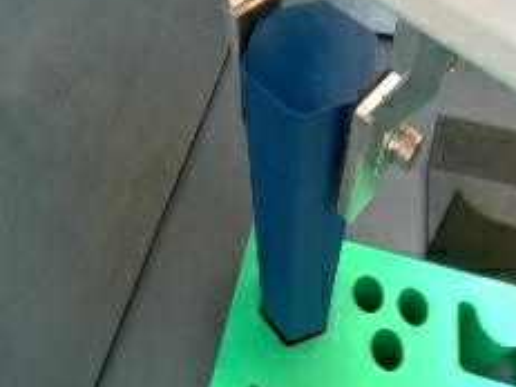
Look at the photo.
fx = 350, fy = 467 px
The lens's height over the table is 28.4 centimeters.
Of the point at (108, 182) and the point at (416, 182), the point at (108, 182) is higher.
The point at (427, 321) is 4.9 centimeters above the table.
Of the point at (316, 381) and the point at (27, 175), the point at (316, 381) is lower.
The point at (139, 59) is 6.8 centimeters above the table.
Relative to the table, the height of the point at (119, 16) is 9.4 centimeters.
